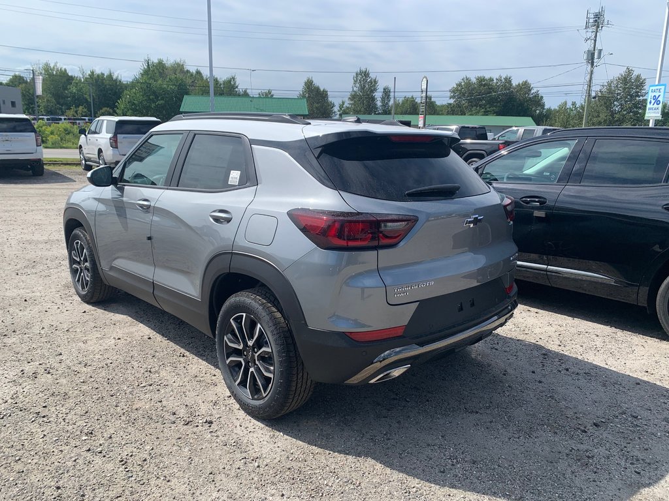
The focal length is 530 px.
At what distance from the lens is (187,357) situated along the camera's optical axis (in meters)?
4.20

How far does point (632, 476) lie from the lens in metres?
2.83

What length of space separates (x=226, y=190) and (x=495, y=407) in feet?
7.49

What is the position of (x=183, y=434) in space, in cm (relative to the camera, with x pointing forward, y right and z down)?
(317, -90, 110)

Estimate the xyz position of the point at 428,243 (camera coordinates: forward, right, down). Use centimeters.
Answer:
(295, 53, -4)

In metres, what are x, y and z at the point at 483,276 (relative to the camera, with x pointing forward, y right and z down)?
(3.26, 0.92, 0.16)

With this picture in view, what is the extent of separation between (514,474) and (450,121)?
80824 mm

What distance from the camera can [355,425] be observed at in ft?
10.8

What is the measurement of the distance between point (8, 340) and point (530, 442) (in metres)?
4.11

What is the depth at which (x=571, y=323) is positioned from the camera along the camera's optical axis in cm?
510

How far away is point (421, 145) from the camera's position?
130 inches

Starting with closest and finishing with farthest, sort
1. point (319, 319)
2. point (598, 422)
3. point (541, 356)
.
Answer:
1. point (319, 319)
2. point (598, 422)
3. point (541, 356)

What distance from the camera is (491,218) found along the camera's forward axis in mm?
3412

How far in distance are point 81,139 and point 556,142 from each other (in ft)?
62.6

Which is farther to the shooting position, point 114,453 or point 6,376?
point 6,376

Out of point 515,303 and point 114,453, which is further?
point 515,303

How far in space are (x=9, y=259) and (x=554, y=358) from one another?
665 centimetres

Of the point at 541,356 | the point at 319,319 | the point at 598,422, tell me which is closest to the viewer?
the point at 319,319

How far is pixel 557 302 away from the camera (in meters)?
5.77

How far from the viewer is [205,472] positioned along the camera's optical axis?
9.25ft

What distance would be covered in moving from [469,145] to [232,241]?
16076 mm

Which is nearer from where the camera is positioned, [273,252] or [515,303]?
[273,252]

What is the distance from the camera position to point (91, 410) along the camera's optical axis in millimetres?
3375
